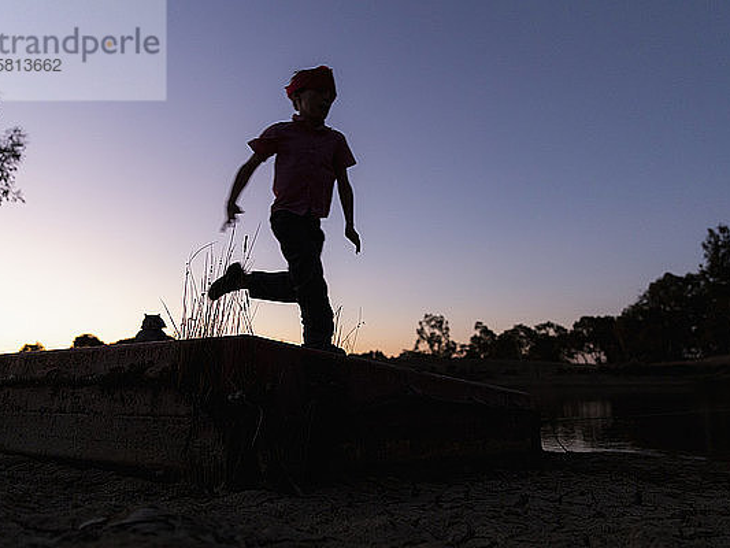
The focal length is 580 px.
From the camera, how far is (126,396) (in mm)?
2368

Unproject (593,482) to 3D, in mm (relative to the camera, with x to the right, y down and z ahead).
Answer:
(1234, 1126, 3101)

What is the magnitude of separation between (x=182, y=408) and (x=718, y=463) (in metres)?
3.94

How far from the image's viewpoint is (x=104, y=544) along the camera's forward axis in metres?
1.16

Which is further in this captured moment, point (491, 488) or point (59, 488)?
point (491, 488)

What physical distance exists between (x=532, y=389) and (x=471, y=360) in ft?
21.1

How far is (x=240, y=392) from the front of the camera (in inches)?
81.7

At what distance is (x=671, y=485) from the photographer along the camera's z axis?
10.4ft

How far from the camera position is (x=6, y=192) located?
2117 centimetres

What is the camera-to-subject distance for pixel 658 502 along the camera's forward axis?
8.41 ft

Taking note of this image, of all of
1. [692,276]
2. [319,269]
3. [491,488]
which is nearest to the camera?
[491,488]

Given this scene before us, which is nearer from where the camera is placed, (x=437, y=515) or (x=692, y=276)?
(x=437, y=515)

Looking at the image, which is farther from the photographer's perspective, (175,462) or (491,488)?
(491,488)

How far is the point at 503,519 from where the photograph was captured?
2.12 meters

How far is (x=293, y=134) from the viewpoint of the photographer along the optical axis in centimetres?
350

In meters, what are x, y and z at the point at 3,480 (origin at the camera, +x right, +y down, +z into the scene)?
(-1.42, 0.81, 2.29)

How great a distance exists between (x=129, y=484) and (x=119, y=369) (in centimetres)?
45

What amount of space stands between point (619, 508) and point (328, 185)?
228 centimetres

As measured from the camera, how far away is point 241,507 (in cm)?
189

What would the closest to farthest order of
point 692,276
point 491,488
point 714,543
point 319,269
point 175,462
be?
point 714,543, point 175,462, point 491,488, point 319,269, point 692,276

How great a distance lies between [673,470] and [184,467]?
3.21 m

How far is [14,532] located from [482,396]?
2.65m

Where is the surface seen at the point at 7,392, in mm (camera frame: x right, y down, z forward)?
(-1799, 595, 2924)
